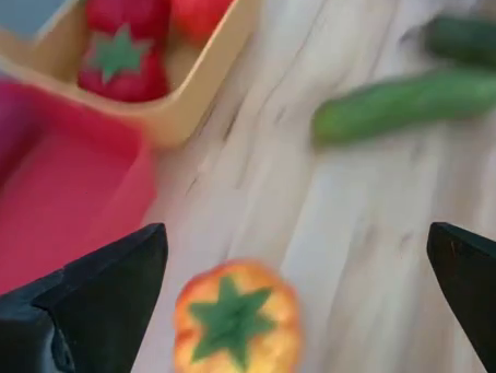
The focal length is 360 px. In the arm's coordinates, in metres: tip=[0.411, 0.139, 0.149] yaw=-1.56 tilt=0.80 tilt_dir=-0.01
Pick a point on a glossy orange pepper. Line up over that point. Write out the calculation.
Glossy orange pepper: pixel (232, 317)
Spot straight below the gripper: (280, 290)
Gap right in the image ≈ -0.025 m
Gap up in the image ≈ -0.015 m
Image right, in the arm's axes = (cos(yaw), sin(yaw)) = (cos(-1.56), sin(-1.56)) = (0.011, -1.000)
Image up, in the arm's axes = (-sin(yaw), cos(yaw)) = (1.000, 0.011)
Move = gap right × image right + gap up × image up = -0.025 × (0.011, -1.000) + (-0.015) × (1.000, 0.011) = (-0.015, 0.025) m
Target = tip + move = (0.411, 0.139) + (-0.015, 0.025) = (0.396, 0.164) m
Length of the move = √((-0.015)² + 0.025²) = 0.029 m
Lined up to begin with (within 0.02 m)? 0.029 ≥ 0.02, so no
